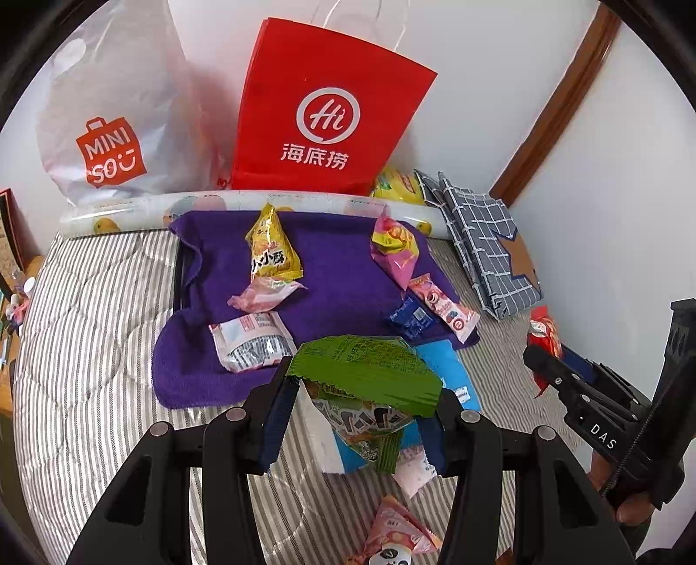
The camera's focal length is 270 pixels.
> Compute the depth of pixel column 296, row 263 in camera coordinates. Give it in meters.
Estimated at 0.301 m.
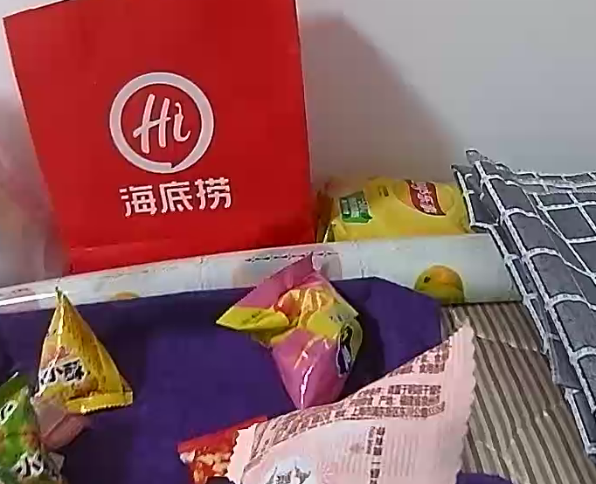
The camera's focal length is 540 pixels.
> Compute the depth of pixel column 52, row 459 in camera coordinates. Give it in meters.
Estimated at 0.270 m.
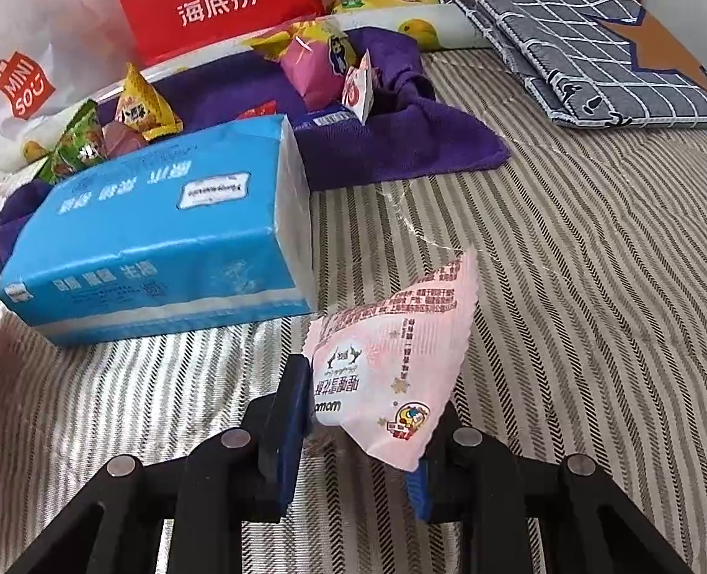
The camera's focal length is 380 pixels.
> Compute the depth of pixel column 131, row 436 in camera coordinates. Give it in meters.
Estimated at 0.134 m.
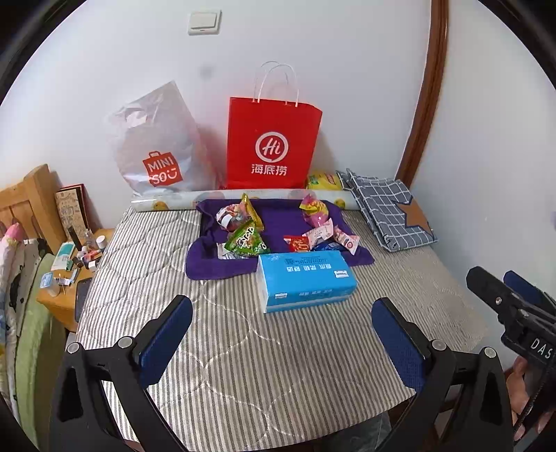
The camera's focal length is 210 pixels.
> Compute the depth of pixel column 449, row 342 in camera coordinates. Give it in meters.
Estimated at 0.307 m.
